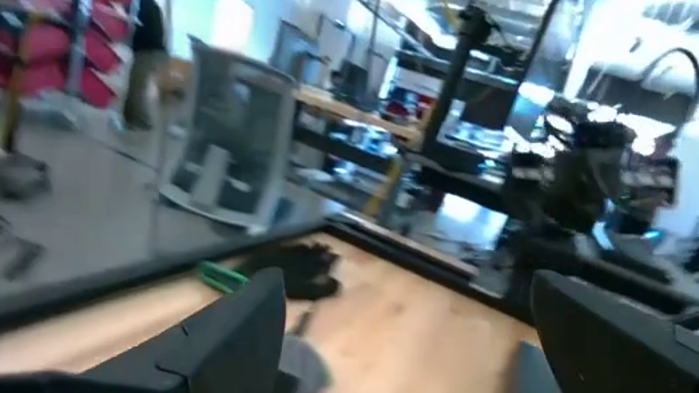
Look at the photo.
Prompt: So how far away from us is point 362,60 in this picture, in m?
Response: about 3.94 m

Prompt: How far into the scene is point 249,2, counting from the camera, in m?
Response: about 4.28 m

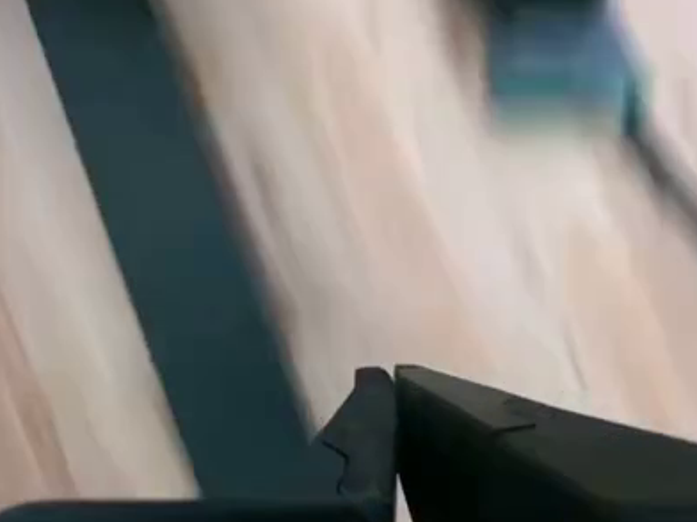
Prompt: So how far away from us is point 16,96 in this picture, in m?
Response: about 0.30 m

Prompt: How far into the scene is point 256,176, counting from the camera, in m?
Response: about 0.30 m

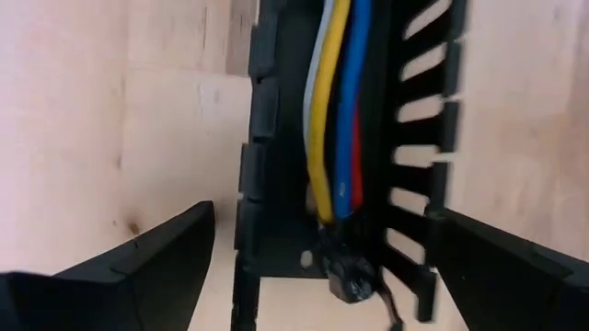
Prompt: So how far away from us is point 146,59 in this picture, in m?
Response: about 0.11 m

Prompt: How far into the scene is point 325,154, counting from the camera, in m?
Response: about 0.10 m

